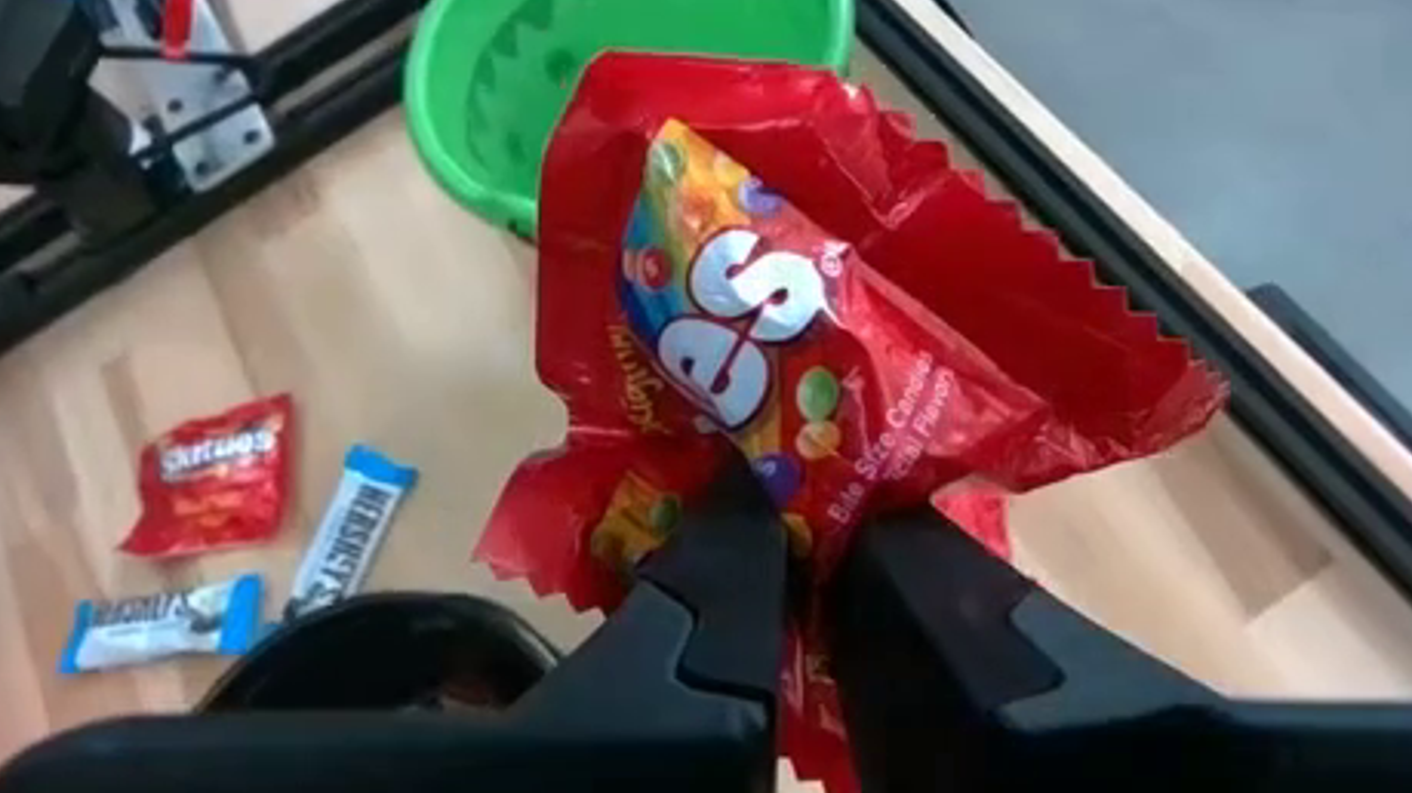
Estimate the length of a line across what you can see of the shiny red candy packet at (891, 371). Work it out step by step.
Physical size ≈ 6.7 cm
Edge pixels: (540, 312), (1201, 424)
Size in the image = √((1201 − 540)² + (424 − 312)²) = 670 px
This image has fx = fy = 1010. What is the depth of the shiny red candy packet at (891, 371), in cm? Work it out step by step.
Distance = focal length × physical size ÷ size in the image = 1010 × 6.7 ÷ 670 = 10.1 cm
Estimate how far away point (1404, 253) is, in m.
1.266
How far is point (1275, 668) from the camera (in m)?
0.356
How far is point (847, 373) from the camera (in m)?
0.090
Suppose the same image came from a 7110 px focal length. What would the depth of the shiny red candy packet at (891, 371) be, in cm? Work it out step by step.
Distance = focal length × physical size ÷ size in the image = 7110 × 6.7 ÷ 670 = 71.1 cm
